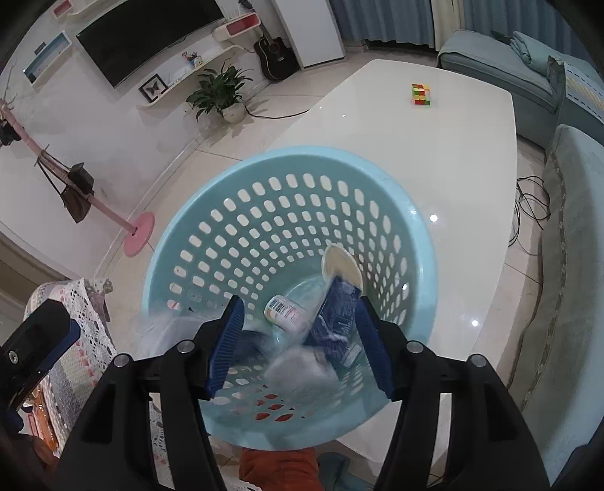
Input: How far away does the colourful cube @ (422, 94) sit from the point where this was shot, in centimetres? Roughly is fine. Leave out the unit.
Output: 53
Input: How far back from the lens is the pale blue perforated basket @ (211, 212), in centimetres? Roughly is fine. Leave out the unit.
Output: 25
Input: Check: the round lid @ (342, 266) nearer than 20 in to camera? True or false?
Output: True
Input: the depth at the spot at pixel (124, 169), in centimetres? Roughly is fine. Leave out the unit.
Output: 128
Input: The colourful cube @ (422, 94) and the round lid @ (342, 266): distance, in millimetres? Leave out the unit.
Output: 628
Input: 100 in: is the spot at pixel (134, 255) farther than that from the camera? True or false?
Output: False
